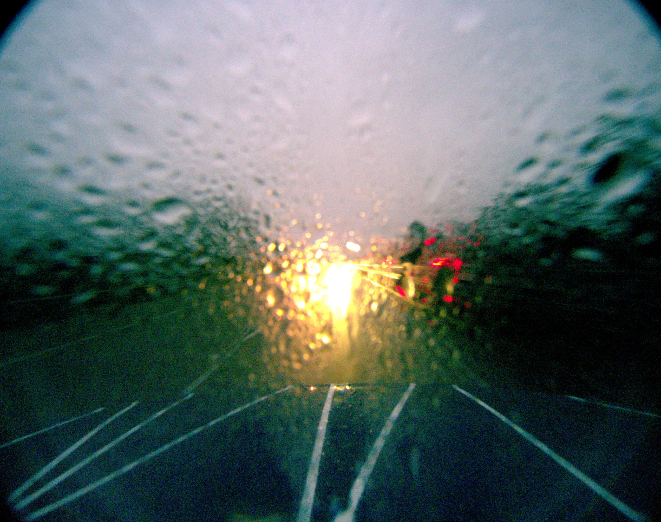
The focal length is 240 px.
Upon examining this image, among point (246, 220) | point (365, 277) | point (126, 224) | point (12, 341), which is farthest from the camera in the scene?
point (246, 220)

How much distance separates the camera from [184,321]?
7501 mm

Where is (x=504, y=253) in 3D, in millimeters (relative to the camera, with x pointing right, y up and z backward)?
(21613, 947, -29021)

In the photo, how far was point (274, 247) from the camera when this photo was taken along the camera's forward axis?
50.8 m

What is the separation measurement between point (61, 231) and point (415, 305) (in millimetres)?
23630

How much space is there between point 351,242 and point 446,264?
932cm

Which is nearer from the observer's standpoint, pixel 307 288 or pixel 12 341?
pixel 12 341

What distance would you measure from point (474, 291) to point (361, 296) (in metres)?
5.44

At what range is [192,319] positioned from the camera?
773 centimetres

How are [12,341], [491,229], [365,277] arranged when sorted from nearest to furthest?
[12,341] < [365,277] < [491,229]

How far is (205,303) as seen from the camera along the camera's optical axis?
439 inches

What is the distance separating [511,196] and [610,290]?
37.8m

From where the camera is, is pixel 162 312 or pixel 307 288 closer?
pixel 162 312

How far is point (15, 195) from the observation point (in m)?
12.2

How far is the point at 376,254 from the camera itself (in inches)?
944

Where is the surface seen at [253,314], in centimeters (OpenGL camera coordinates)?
(-265, -186, -817)

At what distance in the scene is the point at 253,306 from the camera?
9.69m

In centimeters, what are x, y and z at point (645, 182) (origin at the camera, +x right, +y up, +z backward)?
(2464, 616, -1826)

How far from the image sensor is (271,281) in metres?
24.2

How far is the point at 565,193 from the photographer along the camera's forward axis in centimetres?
2006

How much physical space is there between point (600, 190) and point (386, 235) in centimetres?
1581

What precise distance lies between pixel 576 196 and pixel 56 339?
29031 mm

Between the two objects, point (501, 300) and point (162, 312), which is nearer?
point (501, 300)
